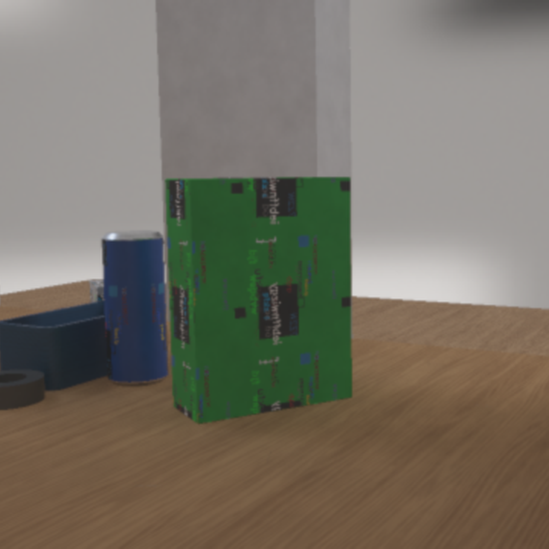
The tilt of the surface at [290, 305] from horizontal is 90 deg.
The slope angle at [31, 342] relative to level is 90 deg.
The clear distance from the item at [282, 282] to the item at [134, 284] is 0.074 m.
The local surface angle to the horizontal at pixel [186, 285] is 90 deg.
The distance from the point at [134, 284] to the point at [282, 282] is 0.151 m.
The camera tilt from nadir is 83 deg.
